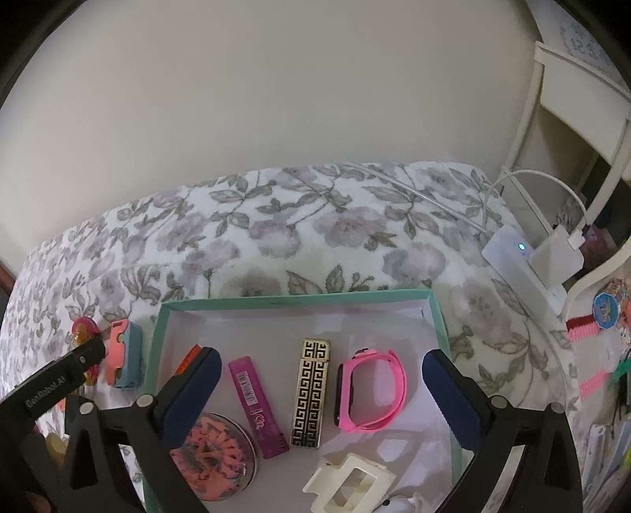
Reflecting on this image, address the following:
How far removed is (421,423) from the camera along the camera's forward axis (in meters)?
0.145

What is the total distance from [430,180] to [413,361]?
249mm

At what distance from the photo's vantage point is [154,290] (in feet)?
0.724

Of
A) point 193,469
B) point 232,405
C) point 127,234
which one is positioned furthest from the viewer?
point 127,234

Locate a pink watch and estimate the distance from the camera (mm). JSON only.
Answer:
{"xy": [370, 388], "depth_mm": 163}

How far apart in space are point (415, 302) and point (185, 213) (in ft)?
0.972

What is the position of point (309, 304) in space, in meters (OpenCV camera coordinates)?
(-0.008, 0.020, 0.185)

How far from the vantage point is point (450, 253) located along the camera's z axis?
0.226 metres

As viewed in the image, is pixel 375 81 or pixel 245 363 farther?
pixel 375 81

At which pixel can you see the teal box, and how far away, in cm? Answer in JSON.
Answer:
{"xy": [437, 315], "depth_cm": 16.4}

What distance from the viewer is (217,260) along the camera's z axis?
9.25 inches

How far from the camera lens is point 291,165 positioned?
0.335 metres

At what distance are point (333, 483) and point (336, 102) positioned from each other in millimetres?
394

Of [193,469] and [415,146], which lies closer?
[193,469]

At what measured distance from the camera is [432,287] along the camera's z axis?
0.207 metres

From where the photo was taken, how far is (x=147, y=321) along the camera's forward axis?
204mm

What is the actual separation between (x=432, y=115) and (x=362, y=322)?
31.8cm

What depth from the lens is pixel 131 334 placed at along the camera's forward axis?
18.0 cm

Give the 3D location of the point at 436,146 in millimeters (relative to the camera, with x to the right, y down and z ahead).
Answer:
(187, -210, 314)
